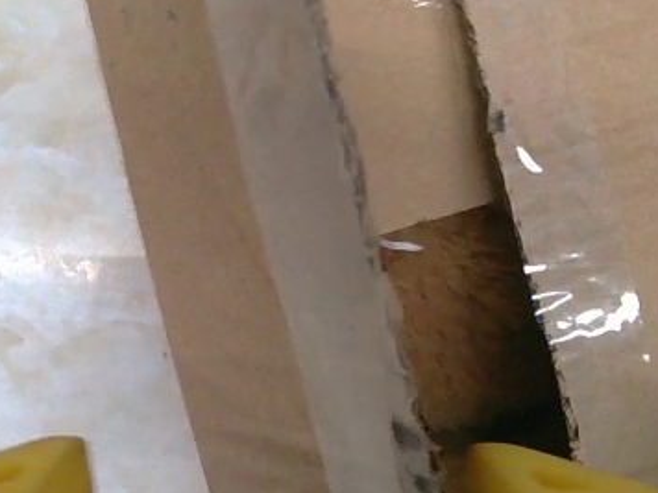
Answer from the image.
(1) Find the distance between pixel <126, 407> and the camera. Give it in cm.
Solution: The camera is 29 cm from pixel <126, 407>.
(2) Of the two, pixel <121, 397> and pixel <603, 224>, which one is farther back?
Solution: Pixel <121, 397> is the farther one.
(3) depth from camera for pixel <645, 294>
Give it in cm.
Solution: It's 16 cm away.
